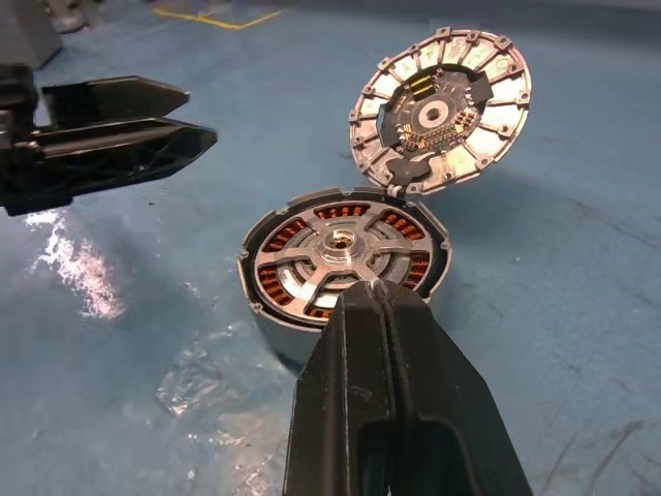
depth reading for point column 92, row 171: 16.8 centimetres
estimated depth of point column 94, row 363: 20.8 centimetres
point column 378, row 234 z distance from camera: 19.3 centimetres
